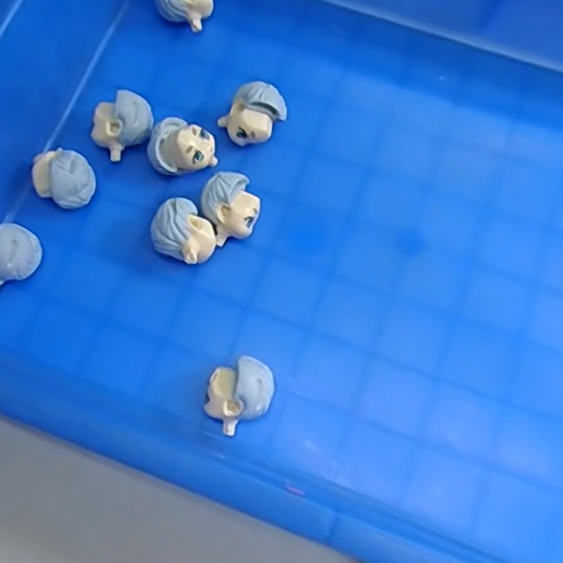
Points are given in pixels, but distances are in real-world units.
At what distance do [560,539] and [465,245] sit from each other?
0.120m

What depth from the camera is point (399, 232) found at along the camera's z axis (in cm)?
26.4

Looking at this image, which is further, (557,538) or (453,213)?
(453,213)

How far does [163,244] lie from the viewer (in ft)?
0.802

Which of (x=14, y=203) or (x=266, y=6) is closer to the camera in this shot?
(x=14, y=203)

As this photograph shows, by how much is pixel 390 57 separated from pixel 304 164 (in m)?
0.074

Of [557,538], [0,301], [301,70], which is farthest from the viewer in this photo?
[301,70]

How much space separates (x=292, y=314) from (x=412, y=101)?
0.389 ft

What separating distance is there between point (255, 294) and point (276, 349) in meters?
0.026

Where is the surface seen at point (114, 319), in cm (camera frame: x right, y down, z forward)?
(-7.1, 1.6, 25.5)

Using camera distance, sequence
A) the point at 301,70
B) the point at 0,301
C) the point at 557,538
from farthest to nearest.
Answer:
the point at 301,70, the point at 0,301, the point at 557,538

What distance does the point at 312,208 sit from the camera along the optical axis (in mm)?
267

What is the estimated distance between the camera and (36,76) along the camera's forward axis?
254mm

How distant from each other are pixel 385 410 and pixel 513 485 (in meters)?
0.056

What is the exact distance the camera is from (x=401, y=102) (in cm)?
28.5

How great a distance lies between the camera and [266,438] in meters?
0.239

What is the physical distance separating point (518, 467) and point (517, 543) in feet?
0.090

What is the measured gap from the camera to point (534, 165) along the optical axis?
0.272 metres

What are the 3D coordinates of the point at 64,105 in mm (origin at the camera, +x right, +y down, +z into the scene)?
(-101, -82, 275)

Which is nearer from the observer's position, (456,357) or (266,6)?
(456,357)

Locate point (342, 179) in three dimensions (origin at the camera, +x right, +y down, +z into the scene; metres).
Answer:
(0.028, -0.046, 0.271)

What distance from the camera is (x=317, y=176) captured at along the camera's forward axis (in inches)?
10.70

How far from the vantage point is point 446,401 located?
0.799 feet
